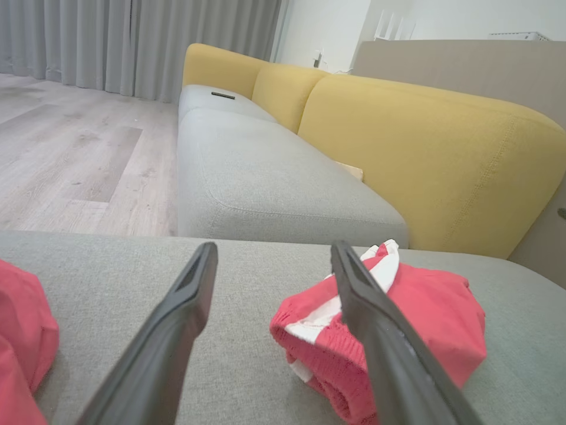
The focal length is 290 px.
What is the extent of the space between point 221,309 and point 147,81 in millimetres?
3552

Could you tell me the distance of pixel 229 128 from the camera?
3.445 feet

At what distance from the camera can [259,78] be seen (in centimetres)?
248.2

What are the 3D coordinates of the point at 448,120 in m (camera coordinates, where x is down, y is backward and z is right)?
(-0.240, -0.770, 0.434)

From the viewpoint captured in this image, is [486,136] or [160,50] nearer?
[486,136]

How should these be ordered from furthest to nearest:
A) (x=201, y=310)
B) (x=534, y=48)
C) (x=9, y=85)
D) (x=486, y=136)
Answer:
(x=9, y=85)
(x=534, y=48)
(x=486, y=136)
(x=201, y=310)

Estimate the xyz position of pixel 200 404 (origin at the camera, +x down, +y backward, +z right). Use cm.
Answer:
(12.8, -18.3, -5.5)

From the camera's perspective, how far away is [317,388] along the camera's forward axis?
0.688 ft

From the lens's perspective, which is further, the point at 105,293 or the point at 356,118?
the point at 356,118

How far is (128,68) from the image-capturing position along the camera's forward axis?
3.01 m

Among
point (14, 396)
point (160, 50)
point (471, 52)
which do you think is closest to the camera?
point (14, 396)

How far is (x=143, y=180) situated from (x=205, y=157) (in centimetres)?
68.7

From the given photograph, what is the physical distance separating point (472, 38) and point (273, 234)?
1.45 m

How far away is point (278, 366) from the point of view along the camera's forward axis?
222 mm

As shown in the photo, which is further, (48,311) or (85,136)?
(85,136)

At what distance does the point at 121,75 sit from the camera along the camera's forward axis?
3.01 meters

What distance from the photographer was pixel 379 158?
98.3cm

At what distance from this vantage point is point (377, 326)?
0.07 meters

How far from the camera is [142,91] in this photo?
3.17 metres

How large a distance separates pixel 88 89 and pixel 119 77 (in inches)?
13.54

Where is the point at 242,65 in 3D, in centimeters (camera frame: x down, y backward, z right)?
(-126.9, -252.5, -35.4)

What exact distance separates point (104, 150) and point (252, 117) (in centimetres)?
84.4

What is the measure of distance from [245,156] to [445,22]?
1441 millimetres
